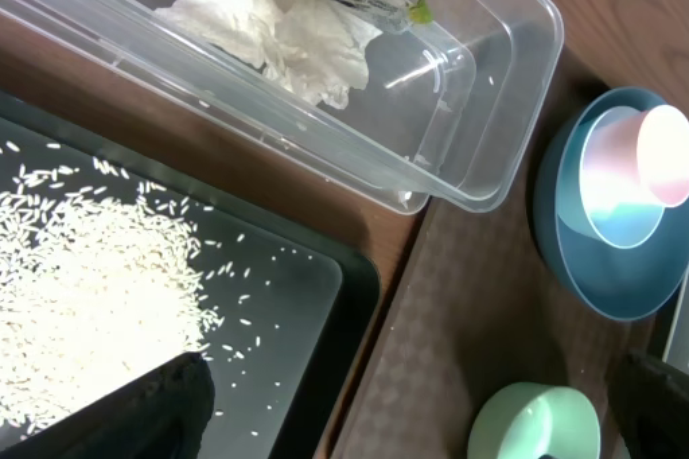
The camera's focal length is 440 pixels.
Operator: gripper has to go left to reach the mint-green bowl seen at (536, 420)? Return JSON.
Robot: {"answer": false}
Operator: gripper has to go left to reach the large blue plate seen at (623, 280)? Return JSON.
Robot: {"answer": false}
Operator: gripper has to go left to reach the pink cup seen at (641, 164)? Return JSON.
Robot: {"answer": false}
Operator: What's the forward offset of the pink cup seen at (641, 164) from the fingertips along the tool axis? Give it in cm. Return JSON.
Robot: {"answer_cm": 22.6}
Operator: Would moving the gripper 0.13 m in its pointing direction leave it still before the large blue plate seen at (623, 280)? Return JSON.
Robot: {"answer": true}
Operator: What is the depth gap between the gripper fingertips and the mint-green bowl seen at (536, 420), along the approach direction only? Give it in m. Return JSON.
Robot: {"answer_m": 0.181}
